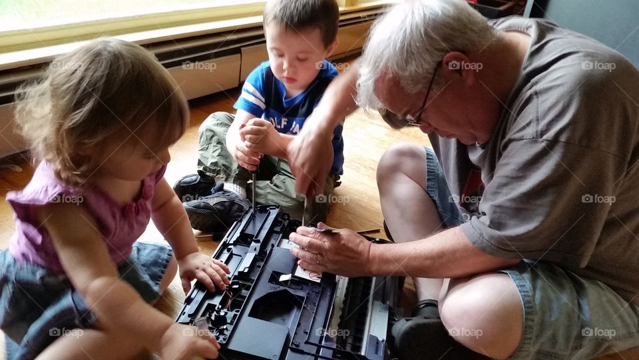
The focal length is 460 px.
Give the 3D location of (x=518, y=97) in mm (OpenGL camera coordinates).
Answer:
(313, 130, -728)

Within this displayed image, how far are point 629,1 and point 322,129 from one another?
158cm

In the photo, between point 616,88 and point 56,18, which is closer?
point 616,88

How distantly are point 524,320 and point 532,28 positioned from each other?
0.49 meters

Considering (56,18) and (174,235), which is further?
(56,18)

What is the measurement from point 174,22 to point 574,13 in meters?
1.72

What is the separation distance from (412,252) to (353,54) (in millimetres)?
2048

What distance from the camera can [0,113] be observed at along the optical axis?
1229 millimetres

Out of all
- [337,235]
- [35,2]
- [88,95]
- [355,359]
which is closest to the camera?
[88,95]

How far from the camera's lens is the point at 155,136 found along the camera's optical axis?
0.69 metres

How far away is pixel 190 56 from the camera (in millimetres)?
1701

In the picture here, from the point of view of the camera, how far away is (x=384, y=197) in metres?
1.14

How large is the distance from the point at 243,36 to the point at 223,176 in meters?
0.84

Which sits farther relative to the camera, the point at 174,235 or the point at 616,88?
the point at 174,235

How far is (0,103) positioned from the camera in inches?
48.3

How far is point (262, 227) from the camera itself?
0.99 meters

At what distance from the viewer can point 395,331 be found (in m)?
0.83

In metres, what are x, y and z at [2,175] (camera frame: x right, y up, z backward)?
(-0.87, 0.01, -1.28)

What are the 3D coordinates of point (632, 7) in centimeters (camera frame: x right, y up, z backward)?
(122, 67, -180)

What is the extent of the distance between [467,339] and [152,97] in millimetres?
636

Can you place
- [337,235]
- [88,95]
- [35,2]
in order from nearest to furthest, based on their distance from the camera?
[88,95] → [337,235] → [35,2]

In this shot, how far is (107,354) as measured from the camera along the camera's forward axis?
762 mm

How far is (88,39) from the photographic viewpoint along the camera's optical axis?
1546mm
